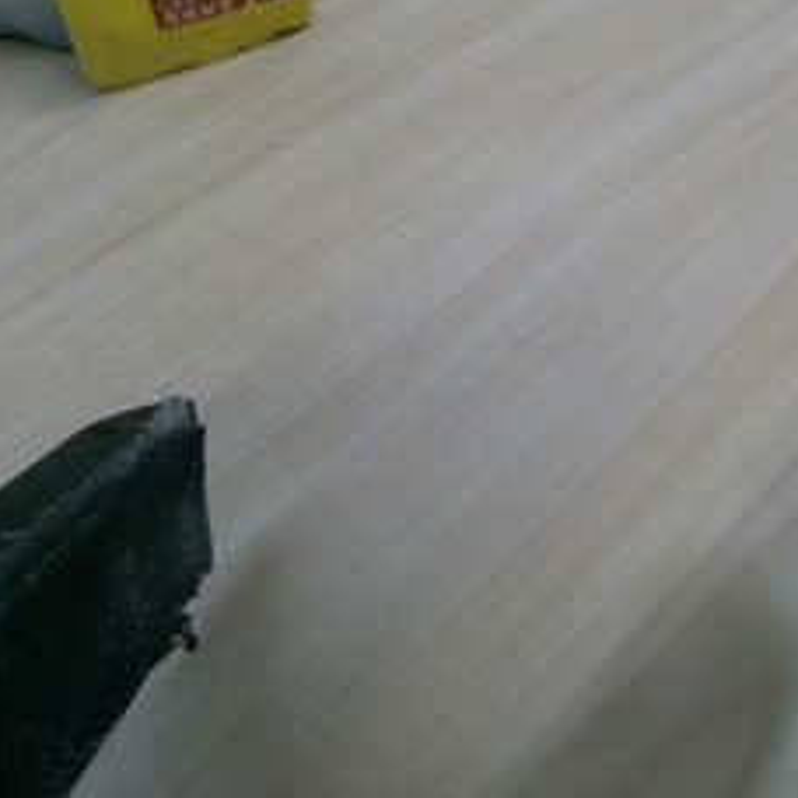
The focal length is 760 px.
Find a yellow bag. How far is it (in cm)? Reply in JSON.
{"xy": [162, 15], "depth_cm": 13.4}
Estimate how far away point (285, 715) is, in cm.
9.8
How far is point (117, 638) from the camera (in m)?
0.069
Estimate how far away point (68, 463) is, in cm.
7.0
